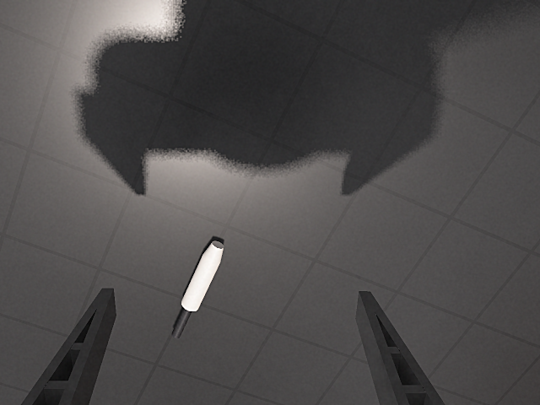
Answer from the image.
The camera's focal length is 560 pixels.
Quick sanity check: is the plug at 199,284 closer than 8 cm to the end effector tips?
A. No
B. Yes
B
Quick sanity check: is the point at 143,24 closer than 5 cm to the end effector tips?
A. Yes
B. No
B
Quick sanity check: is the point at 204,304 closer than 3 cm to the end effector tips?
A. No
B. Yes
A
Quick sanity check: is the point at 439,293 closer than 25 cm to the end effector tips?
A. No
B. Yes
B
